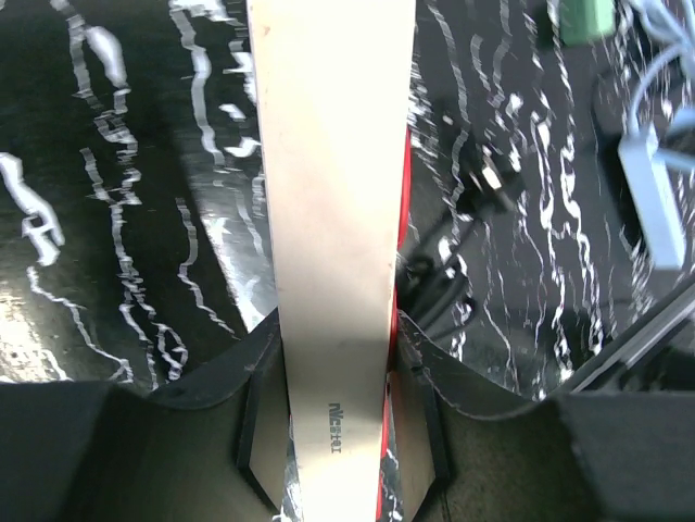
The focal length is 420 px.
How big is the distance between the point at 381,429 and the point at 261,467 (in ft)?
0.185

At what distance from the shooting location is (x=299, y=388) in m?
0.119

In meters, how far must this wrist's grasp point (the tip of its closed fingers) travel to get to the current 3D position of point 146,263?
0.130

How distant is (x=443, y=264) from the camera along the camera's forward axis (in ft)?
1.099

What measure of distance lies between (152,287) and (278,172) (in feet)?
0.565

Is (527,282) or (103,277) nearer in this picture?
(103,277)

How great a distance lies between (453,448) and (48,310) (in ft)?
0.699

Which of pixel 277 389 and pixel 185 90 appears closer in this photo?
pixel 277 389

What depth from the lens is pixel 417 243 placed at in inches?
12.56

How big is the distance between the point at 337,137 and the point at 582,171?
0.425 m

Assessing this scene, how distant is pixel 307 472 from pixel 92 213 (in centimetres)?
16.0

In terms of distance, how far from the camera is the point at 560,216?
16.23 inches

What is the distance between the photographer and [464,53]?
32.6 centimetres

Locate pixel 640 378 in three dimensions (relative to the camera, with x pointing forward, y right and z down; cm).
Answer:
(51.6, 35.9, 14.0)

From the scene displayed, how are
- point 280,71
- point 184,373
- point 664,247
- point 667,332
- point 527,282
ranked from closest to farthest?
point 280,71, point 184,373, point 527,282, point 664,247, point 667,332

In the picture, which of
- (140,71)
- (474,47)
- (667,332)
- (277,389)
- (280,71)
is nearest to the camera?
(280,71)

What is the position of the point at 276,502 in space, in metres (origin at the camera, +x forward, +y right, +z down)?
(0.104, -0.018, 0.059)

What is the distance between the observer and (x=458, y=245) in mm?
342

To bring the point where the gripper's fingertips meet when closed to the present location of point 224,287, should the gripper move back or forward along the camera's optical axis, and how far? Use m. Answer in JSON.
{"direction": "forward", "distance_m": 0.096}

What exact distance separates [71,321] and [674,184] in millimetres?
655

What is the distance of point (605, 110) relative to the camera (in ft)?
1.430

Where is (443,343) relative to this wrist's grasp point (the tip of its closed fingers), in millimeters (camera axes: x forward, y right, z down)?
(195, 79, 44)

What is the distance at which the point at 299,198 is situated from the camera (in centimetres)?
8.5

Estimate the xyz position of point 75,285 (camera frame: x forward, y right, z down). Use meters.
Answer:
(0.206, -0.135, 0.010)

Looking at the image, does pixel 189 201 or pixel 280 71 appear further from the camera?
pixel 189 201

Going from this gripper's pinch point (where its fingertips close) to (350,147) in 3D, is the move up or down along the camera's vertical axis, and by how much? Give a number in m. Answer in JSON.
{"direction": "up", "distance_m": 0.041}

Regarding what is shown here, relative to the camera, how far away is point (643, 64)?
46.7 centimetres
